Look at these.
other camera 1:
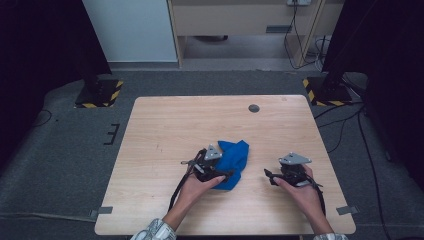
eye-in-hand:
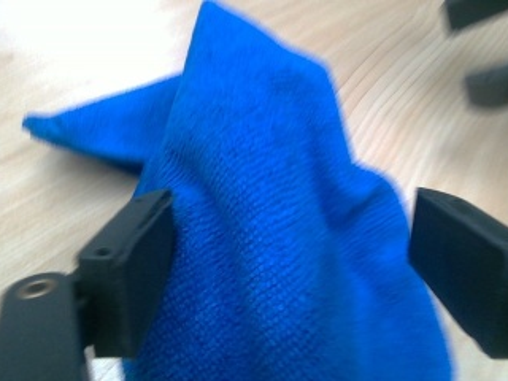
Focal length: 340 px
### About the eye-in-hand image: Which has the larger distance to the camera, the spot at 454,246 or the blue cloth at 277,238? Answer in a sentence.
Of the two, the spot at 454,246 and the blue cloth at 277,238, the farther is the blue cloth at 277,238.

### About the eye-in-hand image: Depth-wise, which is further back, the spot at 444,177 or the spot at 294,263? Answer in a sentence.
Measured from the camera, the farther of the spot at 444,177 and the spot at 294,263 is the spot at 444,177.

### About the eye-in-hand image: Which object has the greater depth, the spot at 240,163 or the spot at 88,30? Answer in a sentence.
Between the spot at 88,30 and the spot at 240,163, the one that lies farther from the camera is the spot at 88,30.

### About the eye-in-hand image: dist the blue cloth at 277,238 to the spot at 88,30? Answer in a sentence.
The distance of the blue cloth at 277,238 from the spot at 88,30 is about 8.2 inches.

